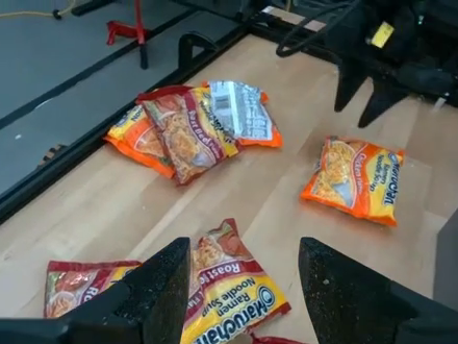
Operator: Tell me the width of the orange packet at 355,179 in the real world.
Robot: 103 mm.
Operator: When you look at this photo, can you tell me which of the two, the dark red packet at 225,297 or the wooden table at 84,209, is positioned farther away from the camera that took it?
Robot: The wooden table.
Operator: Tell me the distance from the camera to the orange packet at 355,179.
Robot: 446 mm.
